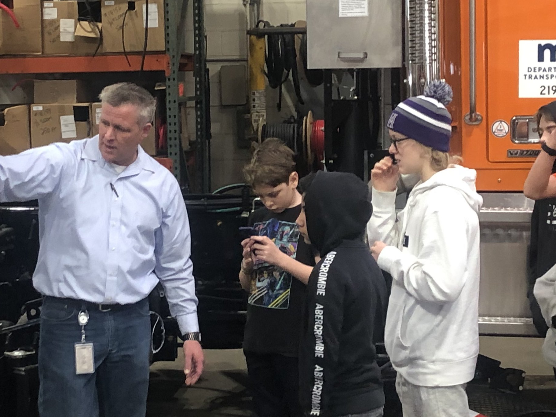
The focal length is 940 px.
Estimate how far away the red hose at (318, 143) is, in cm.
465.2
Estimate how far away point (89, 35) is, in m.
4.734
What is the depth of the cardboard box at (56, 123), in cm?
466.8
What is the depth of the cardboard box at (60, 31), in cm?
476.6
